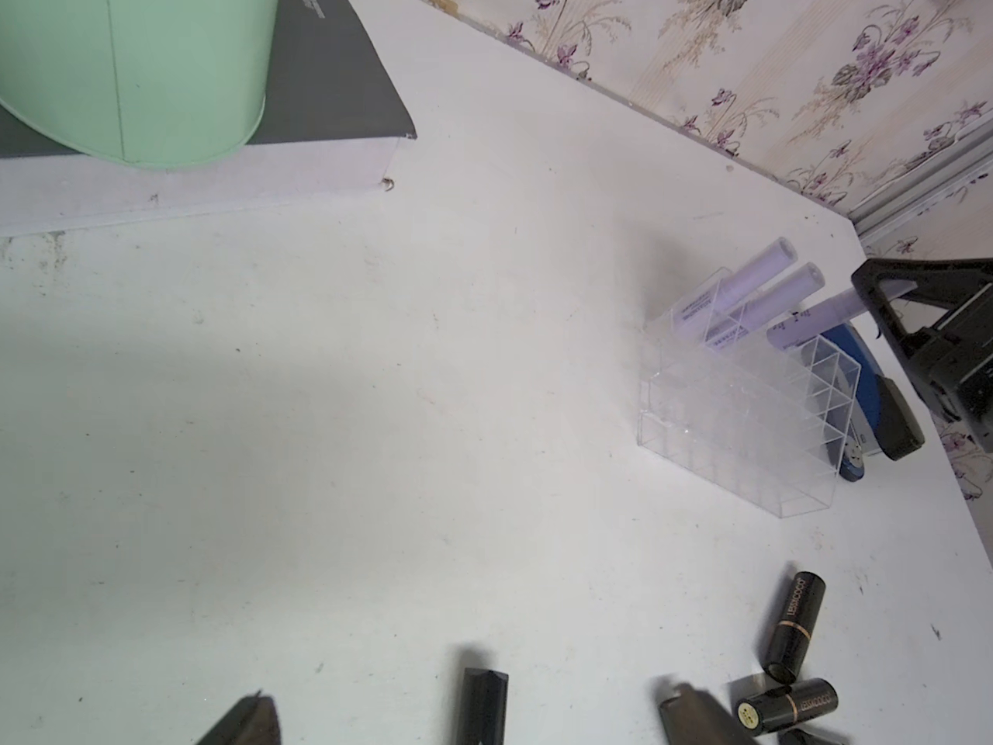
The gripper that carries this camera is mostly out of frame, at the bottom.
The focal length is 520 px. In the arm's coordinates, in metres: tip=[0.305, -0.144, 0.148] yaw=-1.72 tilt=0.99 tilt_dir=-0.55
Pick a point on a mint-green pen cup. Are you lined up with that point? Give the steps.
Mint-green pen cup: pixel (123, 54)
Spot straight below the gripper: (298, 687)
Offset right in the image ≈ -0.096 m
Offset up in the image ≈ 0.176 m
Image right, in the arm's axes = (cos(yaw), sin(yaw)) = (cos(-1.72), sin(-1.72)) = (-0.149, -0.989)
Image up, in the arm's axes = (-sin(yaw), cos(yaw)) = (0.989, -0.149)
Move = offset right * image right + offset up * image up = -0.096 * (-0.149, -0.989) + 0.176 * (0.989, -0.149) = (0.188, 0.069) m
Goal = tip + move = (0.305, -0.144) + (0.188, 0.069) = (0.493, -0.075) m
Length of the move = sqrt(0.188^2 + 0.069^2) = 0.200 m
Lined up (within 0.02 m)? 0.200 >= 0.02, so no
